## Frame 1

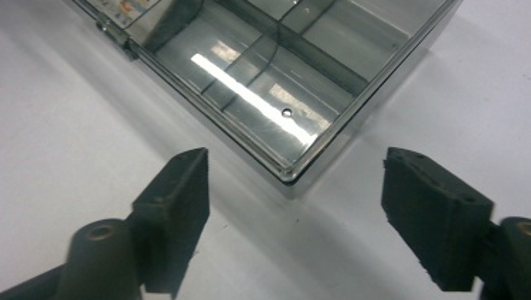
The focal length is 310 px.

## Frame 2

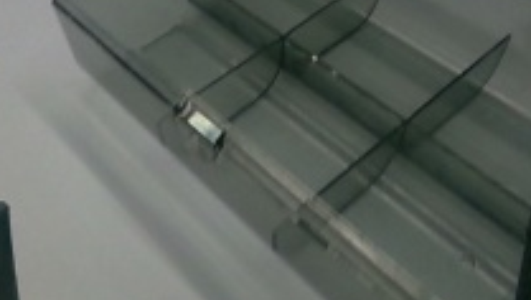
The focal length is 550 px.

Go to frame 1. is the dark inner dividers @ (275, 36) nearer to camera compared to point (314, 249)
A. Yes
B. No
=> B
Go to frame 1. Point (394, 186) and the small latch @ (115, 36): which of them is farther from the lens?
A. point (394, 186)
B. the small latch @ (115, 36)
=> B
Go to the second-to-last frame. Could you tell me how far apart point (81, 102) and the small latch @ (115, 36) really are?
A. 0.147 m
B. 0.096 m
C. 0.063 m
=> C
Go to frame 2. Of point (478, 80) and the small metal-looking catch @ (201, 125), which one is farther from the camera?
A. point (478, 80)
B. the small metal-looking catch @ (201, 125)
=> A
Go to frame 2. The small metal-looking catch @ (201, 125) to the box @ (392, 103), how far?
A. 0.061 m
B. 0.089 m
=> B
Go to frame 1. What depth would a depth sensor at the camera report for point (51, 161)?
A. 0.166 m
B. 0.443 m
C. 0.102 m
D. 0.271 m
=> A
